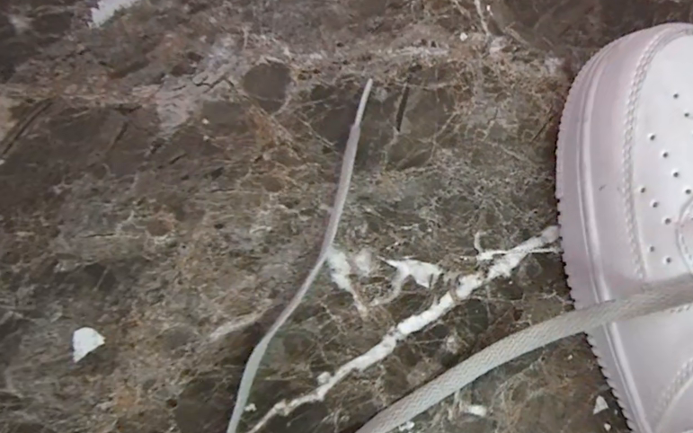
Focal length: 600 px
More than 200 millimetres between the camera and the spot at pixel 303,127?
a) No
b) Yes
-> b) Yes
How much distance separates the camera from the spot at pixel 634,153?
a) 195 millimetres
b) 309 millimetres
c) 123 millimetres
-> a) 195 millimetres
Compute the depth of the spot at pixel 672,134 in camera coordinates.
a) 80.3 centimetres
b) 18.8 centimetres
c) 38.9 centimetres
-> b) 18.8 centimetres
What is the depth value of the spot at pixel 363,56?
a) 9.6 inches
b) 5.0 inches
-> a) 9.6 inches
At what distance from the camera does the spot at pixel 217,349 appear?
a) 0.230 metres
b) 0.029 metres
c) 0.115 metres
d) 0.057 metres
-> a) 0.230 metres
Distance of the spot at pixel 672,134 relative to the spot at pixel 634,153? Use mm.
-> 14 millimetres.
